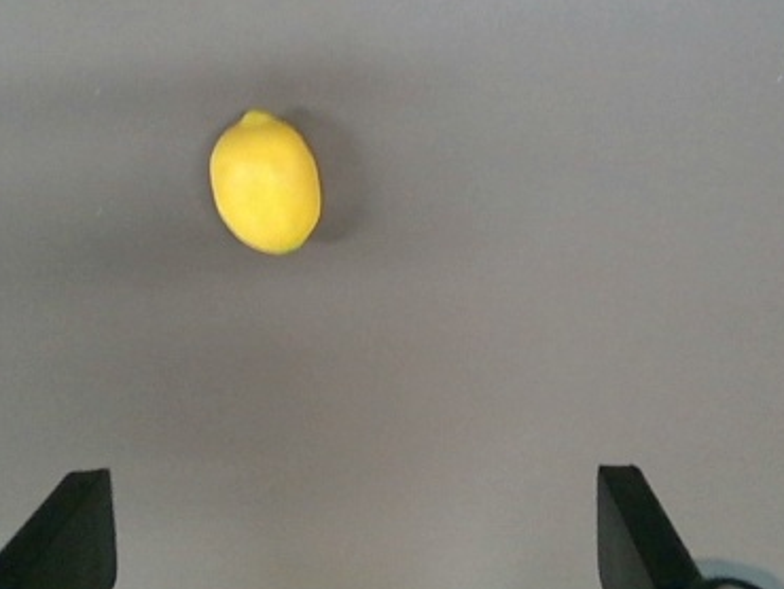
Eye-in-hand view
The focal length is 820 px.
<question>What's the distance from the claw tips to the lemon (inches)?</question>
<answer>13.7 inches</answer>
